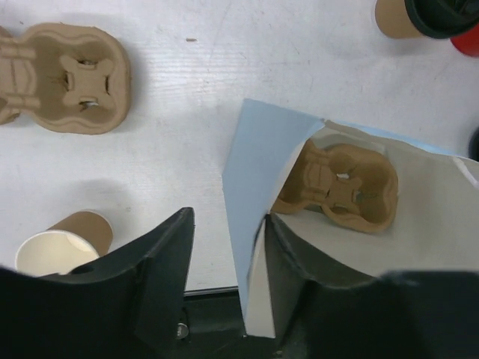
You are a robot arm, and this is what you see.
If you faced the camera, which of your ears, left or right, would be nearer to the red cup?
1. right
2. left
2. left
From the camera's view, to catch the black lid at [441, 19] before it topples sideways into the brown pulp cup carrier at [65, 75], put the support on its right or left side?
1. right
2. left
2. left
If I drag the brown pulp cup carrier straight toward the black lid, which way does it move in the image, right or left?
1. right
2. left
1. right
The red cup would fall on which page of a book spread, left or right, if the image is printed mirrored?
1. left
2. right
1. left
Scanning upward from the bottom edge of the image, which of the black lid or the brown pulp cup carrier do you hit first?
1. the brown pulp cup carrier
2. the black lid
1. the brown pulp cup carrier
